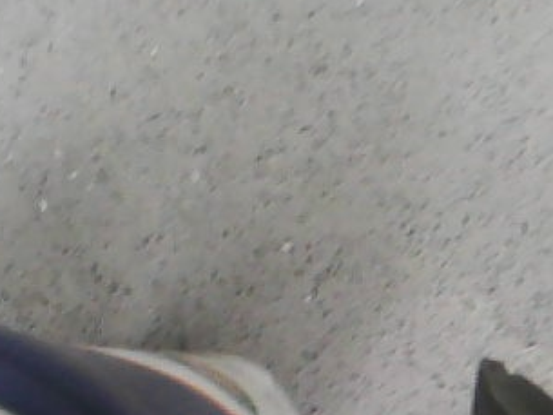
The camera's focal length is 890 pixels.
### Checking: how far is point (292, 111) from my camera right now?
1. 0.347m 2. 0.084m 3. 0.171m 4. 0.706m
1. 0.347m

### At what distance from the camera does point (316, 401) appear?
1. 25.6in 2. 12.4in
2. 12.4in

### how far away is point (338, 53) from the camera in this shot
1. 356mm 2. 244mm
1. 356mm

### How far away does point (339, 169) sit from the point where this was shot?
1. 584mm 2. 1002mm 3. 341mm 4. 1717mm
3. 341mm

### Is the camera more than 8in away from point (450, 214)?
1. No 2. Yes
2. Yes

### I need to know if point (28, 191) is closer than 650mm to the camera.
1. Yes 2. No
1. Yes

